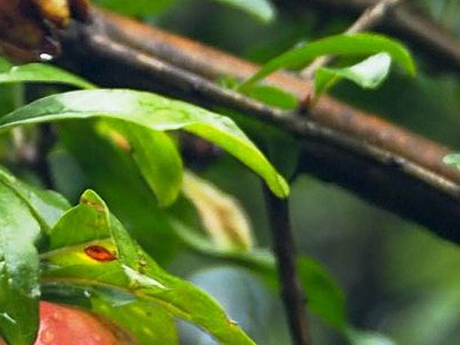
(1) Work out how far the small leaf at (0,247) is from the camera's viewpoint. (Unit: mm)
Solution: 599
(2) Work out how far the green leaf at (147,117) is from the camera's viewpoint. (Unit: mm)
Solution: 629
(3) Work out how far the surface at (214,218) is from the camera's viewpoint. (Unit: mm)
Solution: 797
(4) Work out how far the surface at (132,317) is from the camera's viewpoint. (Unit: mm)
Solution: 644
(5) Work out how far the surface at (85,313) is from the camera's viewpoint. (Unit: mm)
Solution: 624
